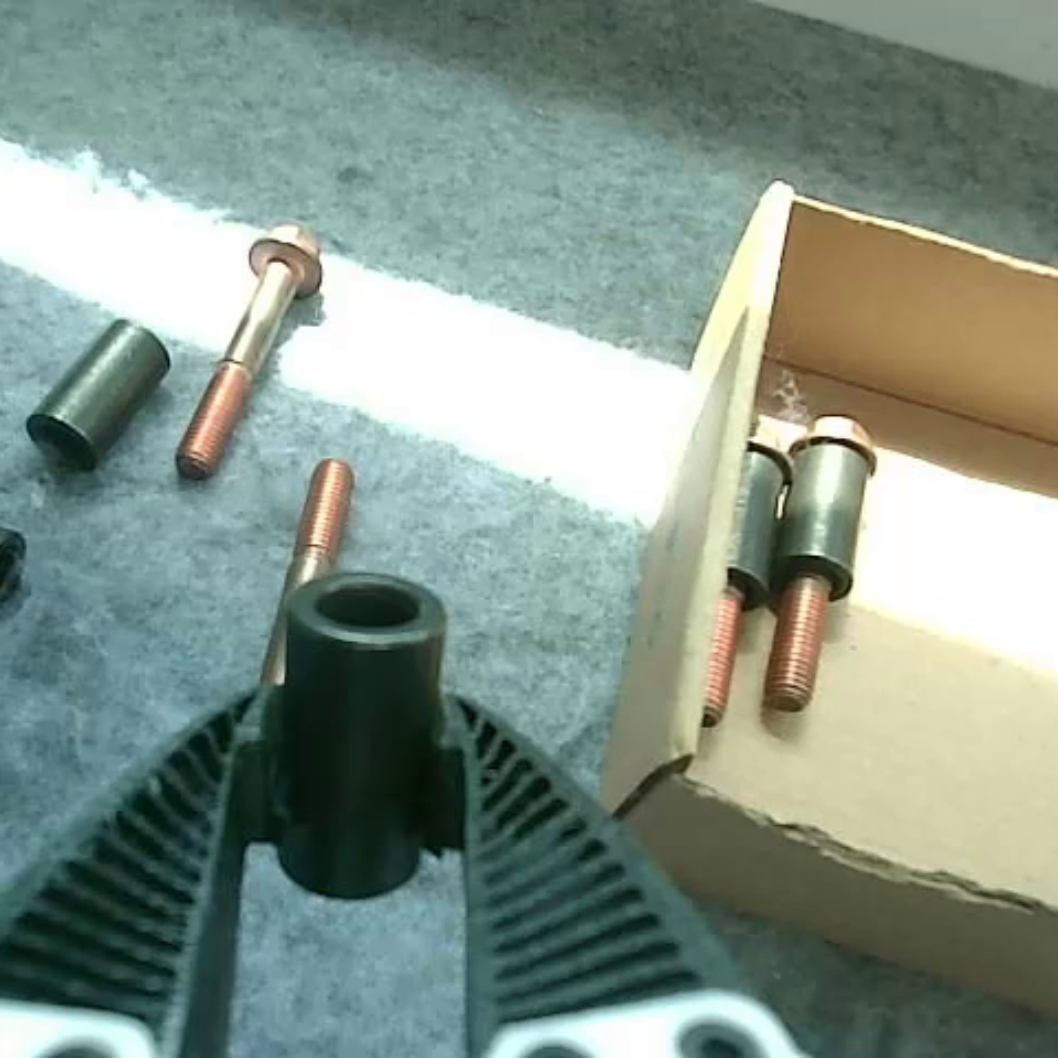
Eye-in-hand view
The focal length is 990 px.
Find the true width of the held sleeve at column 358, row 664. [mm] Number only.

19

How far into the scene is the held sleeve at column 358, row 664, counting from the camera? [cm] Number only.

11.1

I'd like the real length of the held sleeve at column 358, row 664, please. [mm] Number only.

39

